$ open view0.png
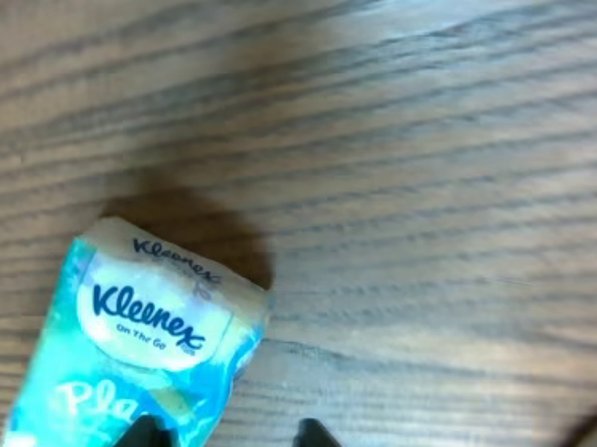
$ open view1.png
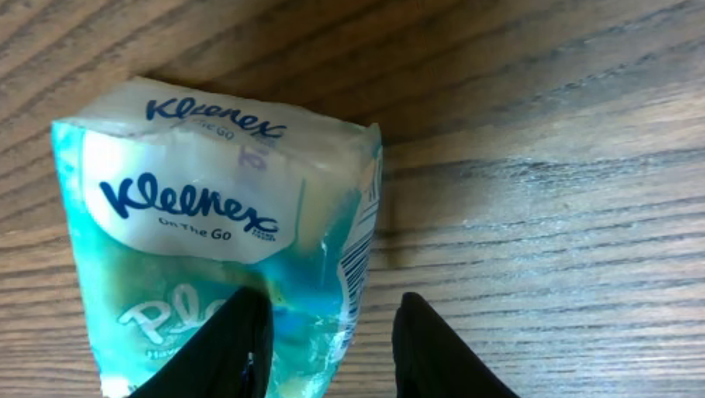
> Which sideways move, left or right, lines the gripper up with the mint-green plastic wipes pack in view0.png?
left
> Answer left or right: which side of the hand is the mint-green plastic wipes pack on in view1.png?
left
